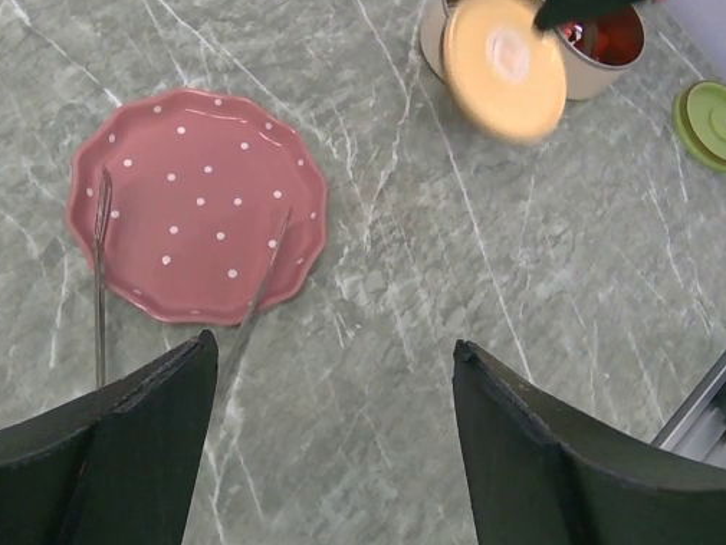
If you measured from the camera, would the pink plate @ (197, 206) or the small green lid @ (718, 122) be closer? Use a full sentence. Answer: Looking at the pink plate @ (197, 206) and the small green lid @ (718, 122), the camera sits closer to the pink plate.
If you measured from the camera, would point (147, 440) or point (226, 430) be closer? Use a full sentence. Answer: Looking at point (147, 440) and point (226, 430), the camera sits closer to point (147, 440).
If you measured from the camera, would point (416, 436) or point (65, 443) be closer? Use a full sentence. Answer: Looking at point (416, 436) and point (65, 443), the camera sits closer to point (65, 443).
